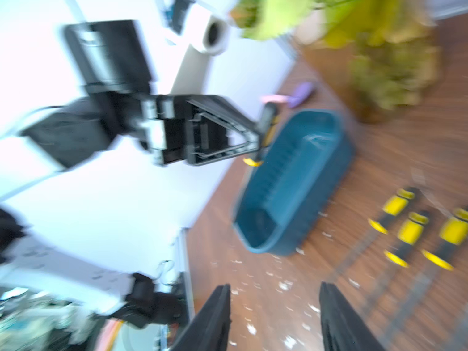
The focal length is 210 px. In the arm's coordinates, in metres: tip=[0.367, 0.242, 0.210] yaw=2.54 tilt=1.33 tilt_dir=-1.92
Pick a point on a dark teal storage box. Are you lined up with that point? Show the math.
Dark teal storage box: at (290, 186)
Going straight down, the gripper lands at: (413, 346)
Gap right in the image ≈ -0.118 m
Gap up in the image ≈ 0.258 m
Image right, in the arm's axes = (cos(yaw), sin(yaw)) = (cos(2.54), sin(2.54)) = (-0.824, 0.566)
Image up, in the arm's axes = (-sin(yaw), cos(yaw)) = (-0.566, -0.824)
Move = gap right × image right + gap up × image up = -0.118 × (-0.824, 0.566) + 0.258 × (-0.566, -0.824) = (-0.049, -0.279) m
Goal = tip + move = (0.367, 0.242) + (-0.049, -0.279) = (0.318, -0.037) m
Length of the move = √((-0.049)² + (-0.279)²) = 0.283 m
Lined up (within 0.02 m)? 0.283 ≥ 0.02, so no
